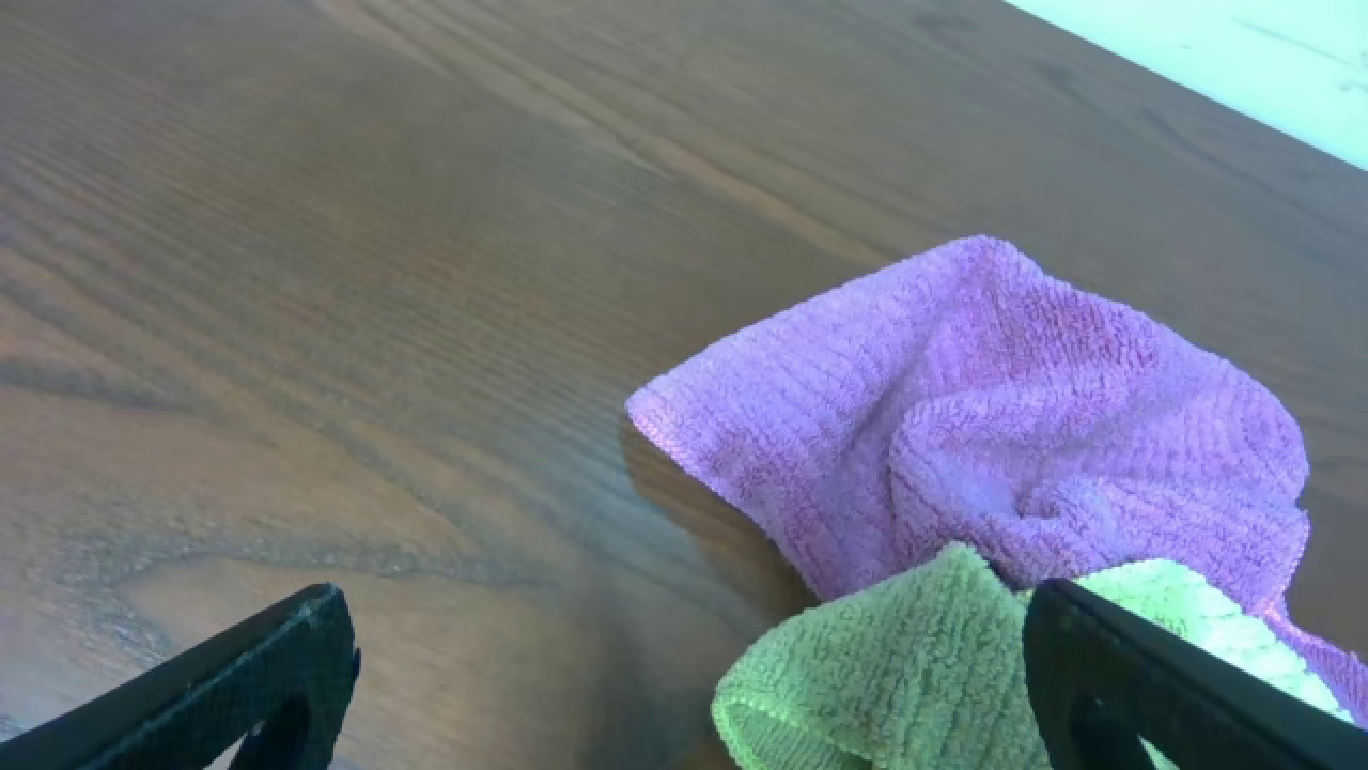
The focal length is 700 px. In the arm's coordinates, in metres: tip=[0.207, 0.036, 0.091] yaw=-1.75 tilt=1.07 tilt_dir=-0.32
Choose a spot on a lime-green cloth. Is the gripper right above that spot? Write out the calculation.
Lime-green cloth: at (881, 683)
Spot straight below the gripper: (579, 747)
Gap right in the picture ~ 0.055 m
Gap up in the picture ~ 0.007 m
Picture right, in the arm's axes = (cos(yaw), sin(yaw)) = (cos(-1.75), sin(-1.75)) = (-0.178, -0.984)
Picture up, in the arm's axes = (-sin(yaw), cos(yaw)) = (0.984, -0.178)
Move = gap right * picture right + gap up * picture up = 0.055 * (-0.178, -0.984) + 0.007 * (0.984, -0.178) = (-0.003, -0.055) m
Goal = tip + move = (0.207, 0.036) + (-0.003, -0.055) = (0.204, -0.019) m
Distance to move = sqrt((-0.003)**2 + (-0.055)**2) = 0.055 m
Lined up (within 0.02 m)? 0.055 >= 0.02, so no
